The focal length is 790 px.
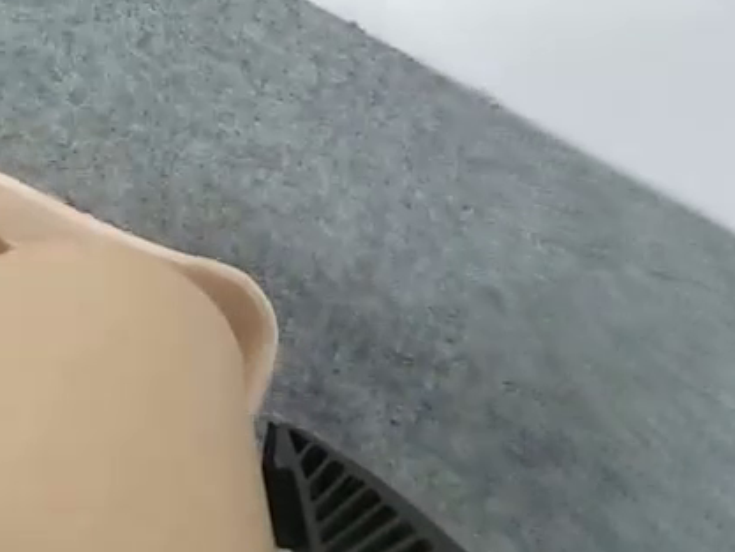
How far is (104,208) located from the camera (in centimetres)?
34.1

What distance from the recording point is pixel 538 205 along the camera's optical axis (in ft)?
1.316

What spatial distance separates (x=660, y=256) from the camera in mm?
408

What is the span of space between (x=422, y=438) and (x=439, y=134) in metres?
0.153

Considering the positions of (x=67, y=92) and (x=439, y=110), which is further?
(x=439, y=110)

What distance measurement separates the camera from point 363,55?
40.7 cm

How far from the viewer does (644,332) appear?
15.28 inches

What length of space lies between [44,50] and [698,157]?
0.316 metres

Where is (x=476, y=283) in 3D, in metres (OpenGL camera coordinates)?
(0.051, -0.003, -0.375)

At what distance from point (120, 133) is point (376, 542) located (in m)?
0.297

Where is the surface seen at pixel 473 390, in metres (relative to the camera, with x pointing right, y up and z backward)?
(0.047, -0.051, -0.354)

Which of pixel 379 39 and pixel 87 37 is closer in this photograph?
pixel 87 37

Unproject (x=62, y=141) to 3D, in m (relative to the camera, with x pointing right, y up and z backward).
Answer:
(-0.134, 0.059, -0.346)

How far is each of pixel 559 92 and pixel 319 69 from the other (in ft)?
0.396

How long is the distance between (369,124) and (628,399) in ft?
0.585

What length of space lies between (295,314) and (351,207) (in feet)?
0.201

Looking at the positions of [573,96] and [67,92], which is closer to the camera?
[67,92]

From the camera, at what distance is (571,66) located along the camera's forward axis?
39.6 centimetres

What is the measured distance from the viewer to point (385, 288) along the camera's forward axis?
14.23 inches

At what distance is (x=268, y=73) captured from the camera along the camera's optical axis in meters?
0.388

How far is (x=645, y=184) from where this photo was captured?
1.386 ft
